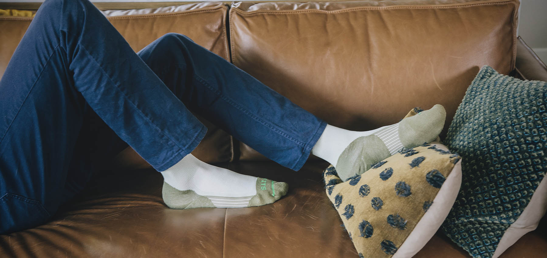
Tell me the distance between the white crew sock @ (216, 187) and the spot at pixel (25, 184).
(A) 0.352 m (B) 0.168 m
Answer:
(A) 0.352 m
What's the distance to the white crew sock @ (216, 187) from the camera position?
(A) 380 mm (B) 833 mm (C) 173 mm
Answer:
(B) 833 mm
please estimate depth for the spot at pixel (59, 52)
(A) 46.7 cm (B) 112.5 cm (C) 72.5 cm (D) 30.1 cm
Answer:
(C) 72.5 cm
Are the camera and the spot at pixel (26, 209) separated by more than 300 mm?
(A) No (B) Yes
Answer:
(B) Yes
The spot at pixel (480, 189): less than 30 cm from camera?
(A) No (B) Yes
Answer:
(A) No
